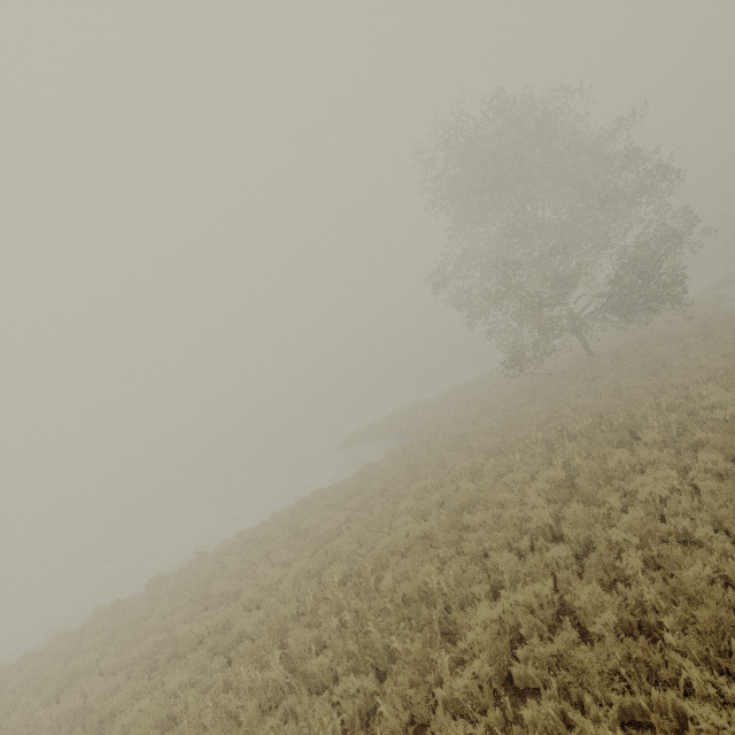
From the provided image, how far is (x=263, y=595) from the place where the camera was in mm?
10508

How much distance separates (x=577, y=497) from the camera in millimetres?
8531

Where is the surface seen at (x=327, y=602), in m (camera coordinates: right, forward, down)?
(-0.92, 8.52, 5.44)

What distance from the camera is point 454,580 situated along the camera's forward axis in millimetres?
7223

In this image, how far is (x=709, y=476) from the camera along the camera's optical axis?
7.60 m

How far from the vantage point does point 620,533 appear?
21.4 feet

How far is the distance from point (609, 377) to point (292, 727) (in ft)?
62.2

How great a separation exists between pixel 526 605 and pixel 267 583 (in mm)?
7807

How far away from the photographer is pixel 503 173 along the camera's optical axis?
20078 millimetres

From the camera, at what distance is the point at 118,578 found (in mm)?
21609

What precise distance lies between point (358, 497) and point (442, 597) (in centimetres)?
803

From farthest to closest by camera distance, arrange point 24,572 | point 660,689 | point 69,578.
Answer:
point 24,572 → point 69,578 → point 660,689

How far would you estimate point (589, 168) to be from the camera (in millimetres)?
21406

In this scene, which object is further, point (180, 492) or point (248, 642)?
point (180, 492)

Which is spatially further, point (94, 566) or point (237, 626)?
point (94, 566)

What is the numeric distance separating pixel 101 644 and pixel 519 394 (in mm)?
22562

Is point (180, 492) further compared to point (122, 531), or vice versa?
point (180, 492)

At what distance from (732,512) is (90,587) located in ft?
98.9

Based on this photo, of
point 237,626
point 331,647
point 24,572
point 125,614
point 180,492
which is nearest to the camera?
point 331,647

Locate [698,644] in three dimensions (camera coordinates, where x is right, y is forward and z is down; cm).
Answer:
(384, 426, 322)

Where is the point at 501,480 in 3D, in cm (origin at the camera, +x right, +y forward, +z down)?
(420, 1152, 355)
